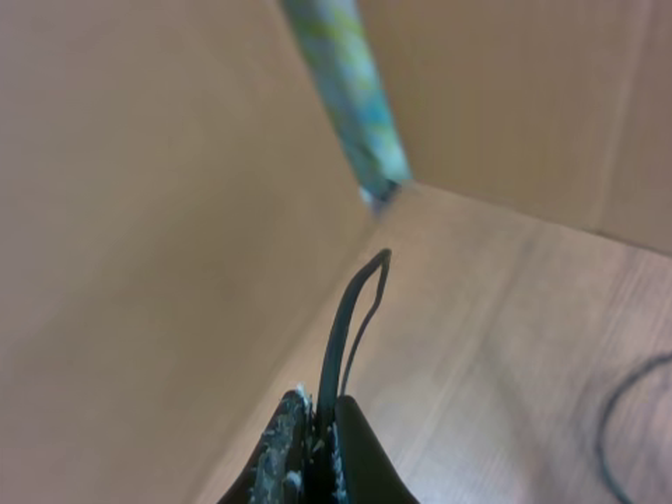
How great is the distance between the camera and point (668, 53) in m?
0.278

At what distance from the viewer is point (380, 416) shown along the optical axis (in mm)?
436

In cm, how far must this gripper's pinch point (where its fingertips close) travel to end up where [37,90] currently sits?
24.2

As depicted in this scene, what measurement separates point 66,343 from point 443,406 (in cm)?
31.5

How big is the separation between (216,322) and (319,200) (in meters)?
0.155

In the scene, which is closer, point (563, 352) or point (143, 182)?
point (143, 182)

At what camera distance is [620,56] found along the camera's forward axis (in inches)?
11.64

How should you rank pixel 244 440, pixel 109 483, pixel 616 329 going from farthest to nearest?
1. pixel 244 440
2. pixel 616 329
3. pixel 109 483

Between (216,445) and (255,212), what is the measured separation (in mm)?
238

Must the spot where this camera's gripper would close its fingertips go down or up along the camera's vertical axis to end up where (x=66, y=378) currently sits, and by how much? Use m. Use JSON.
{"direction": "down", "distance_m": 0.051}

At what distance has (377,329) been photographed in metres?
0.484

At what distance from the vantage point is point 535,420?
15.34 inches

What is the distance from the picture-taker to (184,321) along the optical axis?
0.367m

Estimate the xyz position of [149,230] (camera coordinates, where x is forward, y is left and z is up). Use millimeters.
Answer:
(315, 130, 15)

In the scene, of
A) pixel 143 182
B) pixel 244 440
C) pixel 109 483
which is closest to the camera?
pixel 143 182

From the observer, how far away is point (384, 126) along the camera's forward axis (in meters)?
0.505

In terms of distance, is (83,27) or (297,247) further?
(297,247)

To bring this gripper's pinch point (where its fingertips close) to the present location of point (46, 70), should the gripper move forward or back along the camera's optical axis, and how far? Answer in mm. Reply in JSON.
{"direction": "forward", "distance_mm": 141}

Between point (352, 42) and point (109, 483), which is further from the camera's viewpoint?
point (352, 42)

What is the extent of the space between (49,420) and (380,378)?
0.283 meters

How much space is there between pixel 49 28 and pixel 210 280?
20.6 cm

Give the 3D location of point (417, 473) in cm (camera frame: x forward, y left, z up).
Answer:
(40.0, -7.2, -19.6)

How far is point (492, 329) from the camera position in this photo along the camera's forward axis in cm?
44.2

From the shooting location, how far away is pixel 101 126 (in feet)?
0.876

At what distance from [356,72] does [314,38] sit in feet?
0.231

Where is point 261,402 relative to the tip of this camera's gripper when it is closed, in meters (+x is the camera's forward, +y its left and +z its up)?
(0.388, 0.078, -0.126)

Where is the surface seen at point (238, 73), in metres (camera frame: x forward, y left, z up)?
(0.331, 0.071, 0.131)
